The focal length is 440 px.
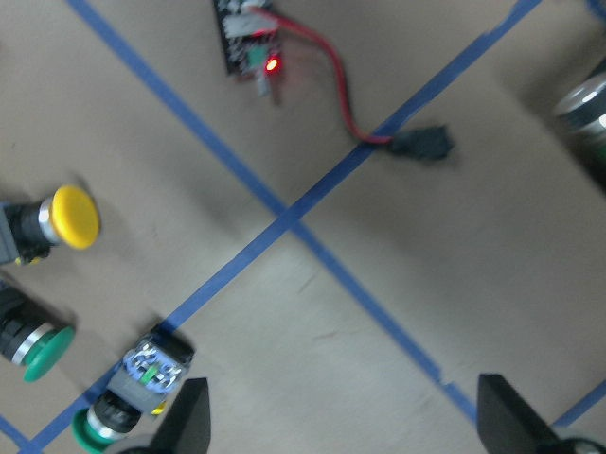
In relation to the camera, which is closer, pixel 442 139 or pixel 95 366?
pixel 442 139

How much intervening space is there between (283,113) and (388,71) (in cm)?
7.1

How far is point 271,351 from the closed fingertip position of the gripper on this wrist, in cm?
14.4

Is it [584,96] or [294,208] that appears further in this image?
[294,208]

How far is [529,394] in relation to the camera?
30.8 cm

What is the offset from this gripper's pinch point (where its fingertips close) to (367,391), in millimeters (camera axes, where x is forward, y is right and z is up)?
(143, 31, -55)

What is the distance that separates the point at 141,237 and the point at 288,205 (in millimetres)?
98

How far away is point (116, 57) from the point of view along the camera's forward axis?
0.889 ft

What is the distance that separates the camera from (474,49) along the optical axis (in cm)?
27.8

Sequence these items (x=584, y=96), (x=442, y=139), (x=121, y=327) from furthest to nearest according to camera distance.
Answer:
(x=121, y=327) → (x=442, y=139) → (x=584, y=96)

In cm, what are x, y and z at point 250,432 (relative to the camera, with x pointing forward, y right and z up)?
(30.4, -3.8, -14.2)

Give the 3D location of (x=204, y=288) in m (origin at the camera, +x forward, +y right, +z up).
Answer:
(0.291, -0.067, -0.040)

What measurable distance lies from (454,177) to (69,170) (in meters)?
0.247

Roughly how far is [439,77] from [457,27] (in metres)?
0.032

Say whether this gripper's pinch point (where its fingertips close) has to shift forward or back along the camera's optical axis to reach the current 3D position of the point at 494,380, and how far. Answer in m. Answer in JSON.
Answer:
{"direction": "back", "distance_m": 0.024}

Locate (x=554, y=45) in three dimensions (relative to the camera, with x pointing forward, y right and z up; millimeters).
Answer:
(279, 159, 117)

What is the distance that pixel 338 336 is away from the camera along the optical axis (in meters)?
0.298

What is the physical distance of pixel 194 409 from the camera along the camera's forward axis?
12.8cm

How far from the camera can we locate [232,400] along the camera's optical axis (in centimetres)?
30.1

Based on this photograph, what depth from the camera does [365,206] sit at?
0.944 ft

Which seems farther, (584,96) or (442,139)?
(442,139)

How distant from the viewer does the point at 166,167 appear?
28.0 centimetres

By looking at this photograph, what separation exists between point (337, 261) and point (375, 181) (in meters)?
0.058

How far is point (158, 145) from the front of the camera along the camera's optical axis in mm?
278

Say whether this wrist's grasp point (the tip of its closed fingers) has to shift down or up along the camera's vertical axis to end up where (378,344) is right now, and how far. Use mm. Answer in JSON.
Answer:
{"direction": "down", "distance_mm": 22}

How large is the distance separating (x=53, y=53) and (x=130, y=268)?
141mm

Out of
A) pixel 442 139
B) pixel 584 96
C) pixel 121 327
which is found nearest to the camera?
pixel 584 96
